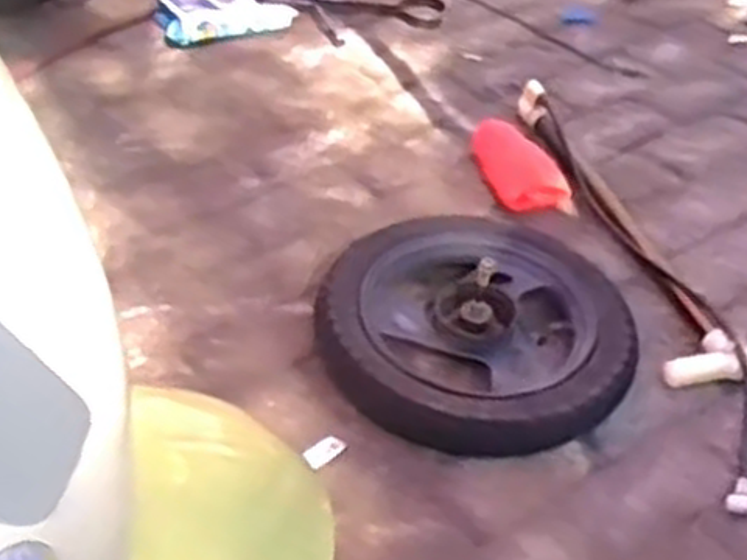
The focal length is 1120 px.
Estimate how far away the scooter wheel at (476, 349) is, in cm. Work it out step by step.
Edge pixels: (314, 335), (637, 335)
Actual size ~ 37.3 cm
Apparent size = 637 - 314 = 323 px
Depth = focal length * actual size / apparent size = 1120 * 37.3 / 323 = 129.3 cm
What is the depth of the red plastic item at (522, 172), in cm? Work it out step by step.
Edge pixels: (476, 126), (573, 213)
Actual size ~ 18.2 cm
Apparent size = sqrt((573 - 476)**2 + (213 - 126)**2) = 130 px
Depth = focal length * actual size / apparent size = 1120 * 18.2 / 130 = 156.8 cm
